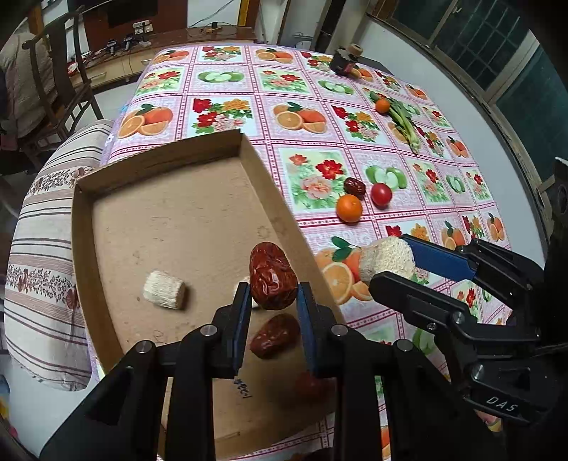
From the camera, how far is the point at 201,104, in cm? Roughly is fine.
29
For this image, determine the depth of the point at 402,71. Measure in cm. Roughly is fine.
113
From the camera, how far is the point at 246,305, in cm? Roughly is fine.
10
